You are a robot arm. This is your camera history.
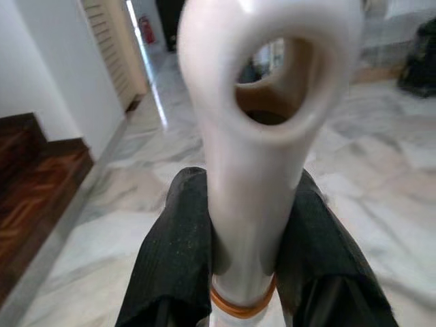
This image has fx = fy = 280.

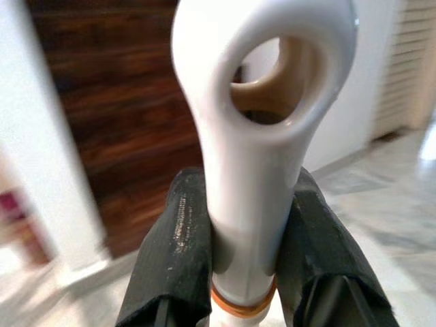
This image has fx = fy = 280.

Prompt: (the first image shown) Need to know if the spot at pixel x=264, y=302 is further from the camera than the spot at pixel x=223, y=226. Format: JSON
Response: {"estimate": true}

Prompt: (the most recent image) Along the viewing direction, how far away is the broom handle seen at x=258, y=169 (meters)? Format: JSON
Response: {"estimate_m": 0.056}

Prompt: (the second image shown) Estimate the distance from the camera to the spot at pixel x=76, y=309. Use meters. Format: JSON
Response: {"estimate_m": 0.881}

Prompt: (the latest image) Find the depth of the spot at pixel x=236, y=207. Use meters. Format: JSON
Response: {"estimate_m": 0.060}

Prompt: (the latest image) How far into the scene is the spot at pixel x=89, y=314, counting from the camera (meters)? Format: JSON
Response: {"estimate_m": 0.865}

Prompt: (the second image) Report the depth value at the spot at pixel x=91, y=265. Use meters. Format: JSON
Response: {"estimate_m": 0.903}

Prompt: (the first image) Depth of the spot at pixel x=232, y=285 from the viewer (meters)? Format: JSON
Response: {"estimate_m": 0.080}

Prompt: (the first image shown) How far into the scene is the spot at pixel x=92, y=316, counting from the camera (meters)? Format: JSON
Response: {"estimate_m": 0.855}

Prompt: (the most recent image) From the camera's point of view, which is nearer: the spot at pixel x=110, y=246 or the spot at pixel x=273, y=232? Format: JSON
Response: {"estimate": "spot at pixel x=273, y=232"}

